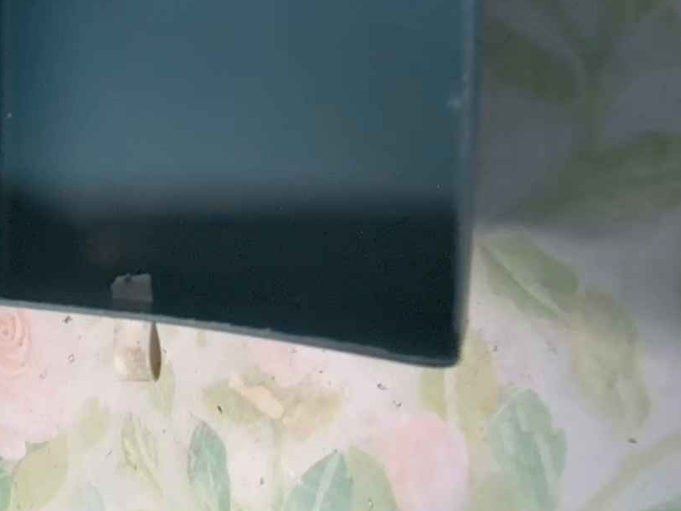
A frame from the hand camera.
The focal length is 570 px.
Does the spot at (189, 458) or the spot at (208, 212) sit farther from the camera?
It would be the spot at (189, 458).

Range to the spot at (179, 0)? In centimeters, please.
It's 18.6 cm away.

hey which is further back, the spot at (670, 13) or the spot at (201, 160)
The spot at (670, 13), by depth.

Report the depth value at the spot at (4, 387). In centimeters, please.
Its depth is about 29.7 cm.

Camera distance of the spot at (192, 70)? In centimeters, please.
Estimated at 18.6 cm.

